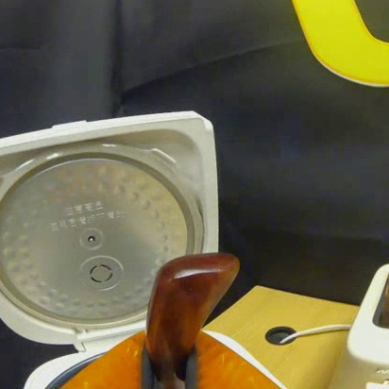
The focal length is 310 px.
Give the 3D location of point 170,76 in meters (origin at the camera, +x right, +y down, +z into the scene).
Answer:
(-0.051, -0.312, 0.660)

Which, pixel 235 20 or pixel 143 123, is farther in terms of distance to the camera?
pixel 235 20

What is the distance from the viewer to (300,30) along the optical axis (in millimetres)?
444

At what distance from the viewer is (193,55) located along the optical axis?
23.61 inches

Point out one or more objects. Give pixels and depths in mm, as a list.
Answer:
- rice cooker (88, 235): 227 mm
- wooden spoon (183, 311): 97 mm

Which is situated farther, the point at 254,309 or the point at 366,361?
the point at 254,309

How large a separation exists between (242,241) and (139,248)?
1.461 ft

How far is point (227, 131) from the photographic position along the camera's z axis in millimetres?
610

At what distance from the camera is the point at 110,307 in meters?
0.252

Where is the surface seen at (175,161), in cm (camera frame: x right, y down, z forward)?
(-1.4, -2.9, 23.8)

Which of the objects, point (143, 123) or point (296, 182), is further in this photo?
point (296, 182)

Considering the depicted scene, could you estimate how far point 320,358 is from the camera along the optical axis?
38.7 centimetres

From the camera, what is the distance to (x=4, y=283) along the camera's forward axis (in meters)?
0.198

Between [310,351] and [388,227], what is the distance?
269 millimetres

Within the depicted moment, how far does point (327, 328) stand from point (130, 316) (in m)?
0.385

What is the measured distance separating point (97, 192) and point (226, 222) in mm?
490

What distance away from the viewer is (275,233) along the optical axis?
60.6 cm

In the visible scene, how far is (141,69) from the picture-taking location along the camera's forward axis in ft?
2.338
